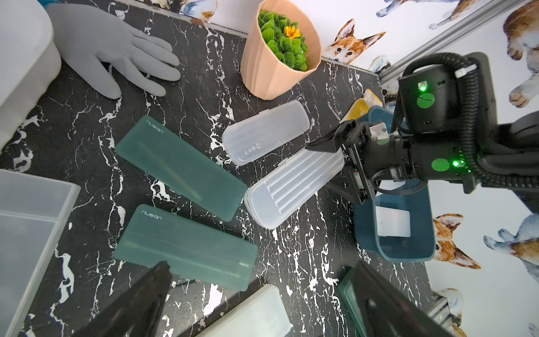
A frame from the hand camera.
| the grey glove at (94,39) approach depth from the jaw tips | 25.8 centimetres. |
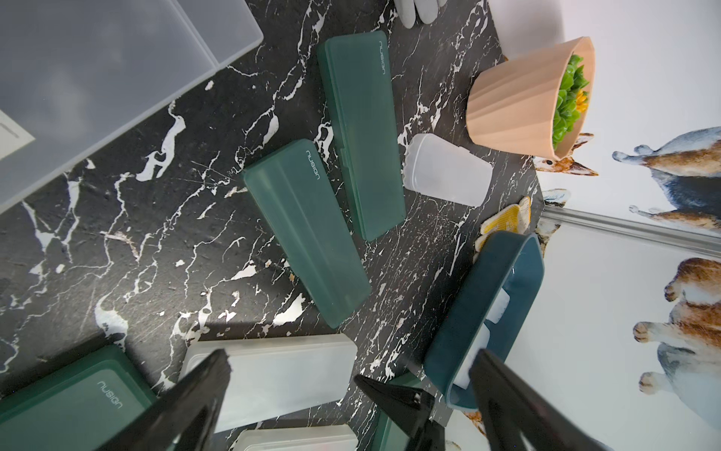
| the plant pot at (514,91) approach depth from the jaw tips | 29.8 centimetres. |
